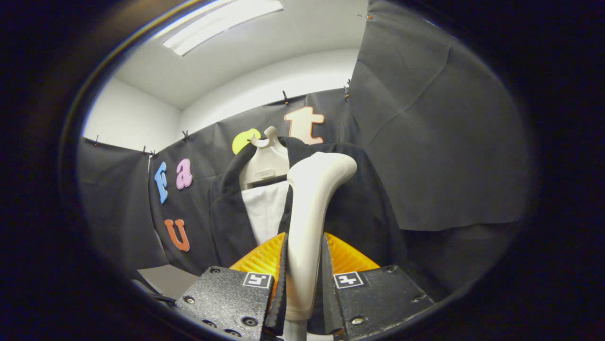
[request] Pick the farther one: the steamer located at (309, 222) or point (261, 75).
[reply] point (261, 75)
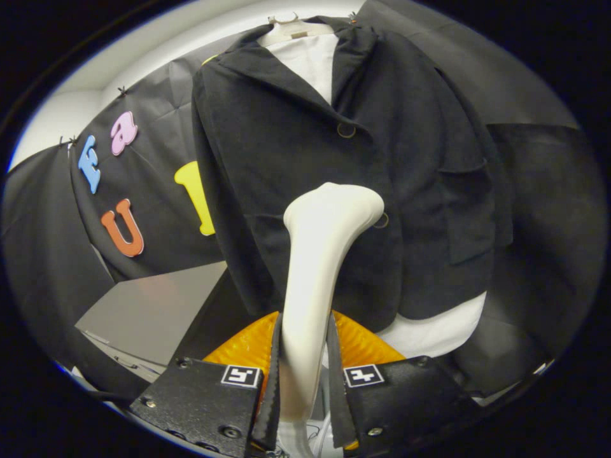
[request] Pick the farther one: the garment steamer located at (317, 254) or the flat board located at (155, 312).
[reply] the flat board
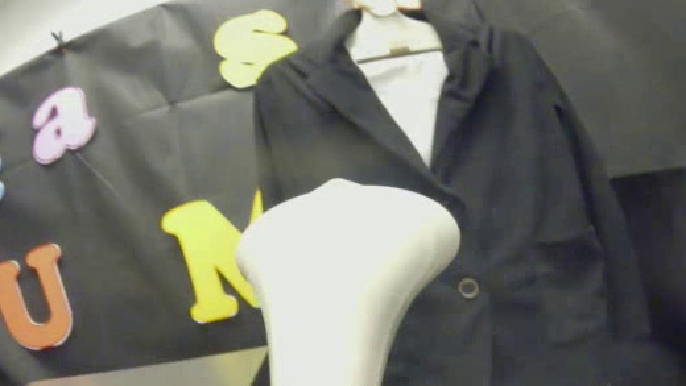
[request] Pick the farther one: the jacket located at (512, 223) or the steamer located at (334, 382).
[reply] the jacket
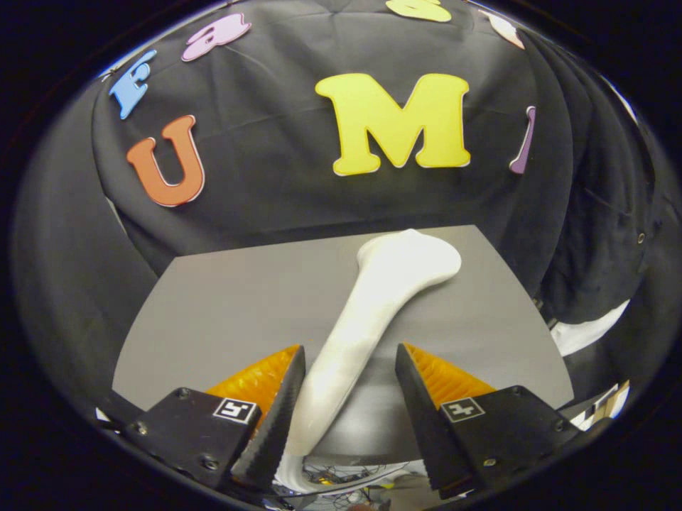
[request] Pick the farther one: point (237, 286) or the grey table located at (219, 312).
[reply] point (237, 286)
